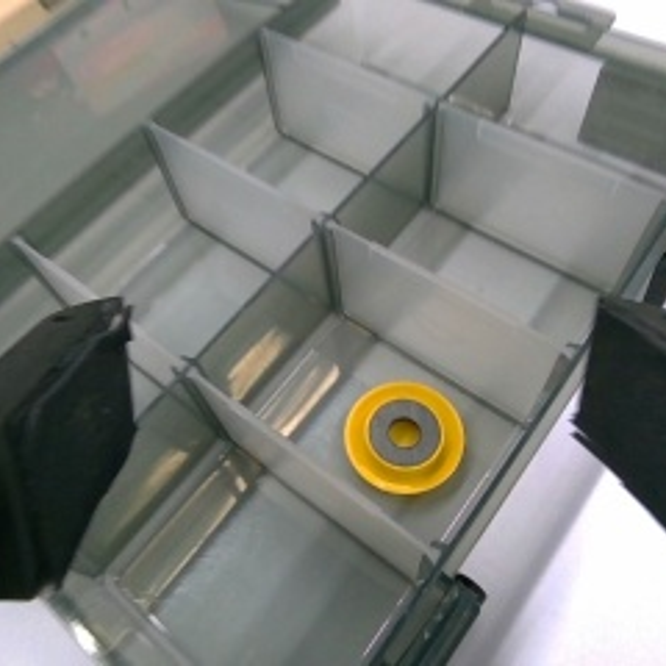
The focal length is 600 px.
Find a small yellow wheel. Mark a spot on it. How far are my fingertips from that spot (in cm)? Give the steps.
Where the fingertips would meet: pixel (370, 343), depth: about 11.2 cm
Small yellow wheel: pixel (403, 423), depth: about 15.4 cm
Ahead = object depth - fingertip depth = 15.4 - 11.2 = 4.2 cm
Right of the fingertips: about 1.2 cm
Down from the fingertips: about 2.1 cm
Total distance = sqrt(ahead^2 + right^2 + down^2) = sqrt(4.2^2 + 1.2^2 + 2.1^2) = 4.8 cm
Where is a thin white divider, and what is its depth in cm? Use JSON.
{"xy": [323, 489], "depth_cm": 12.5}
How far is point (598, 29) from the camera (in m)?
0.172
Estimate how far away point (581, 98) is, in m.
0.184
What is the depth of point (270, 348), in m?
0.157
